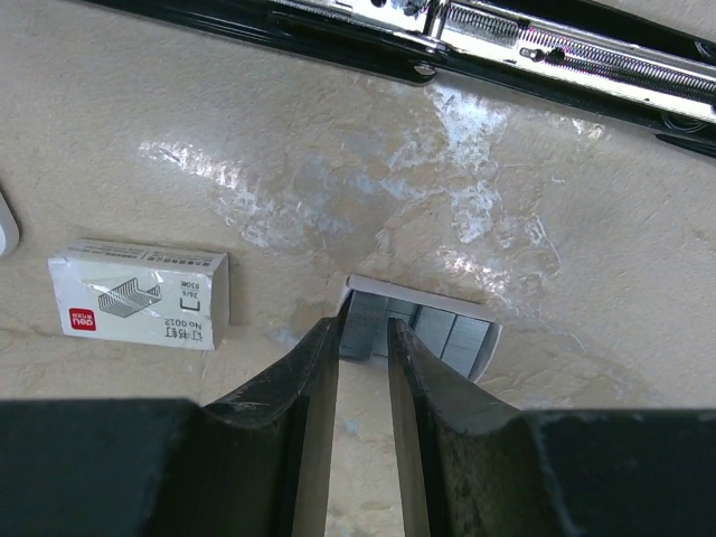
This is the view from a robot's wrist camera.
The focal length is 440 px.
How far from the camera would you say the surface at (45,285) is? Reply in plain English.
The surface at (45,285) sits about 0.165 metres away.
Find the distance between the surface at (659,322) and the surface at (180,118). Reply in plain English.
About 0.188 metres apart.
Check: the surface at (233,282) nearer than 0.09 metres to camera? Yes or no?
no
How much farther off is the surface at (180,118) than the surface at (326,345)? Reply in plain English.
0.023 metres farther.
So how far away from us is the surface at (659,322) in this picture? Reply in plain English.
0.168 metres or so.
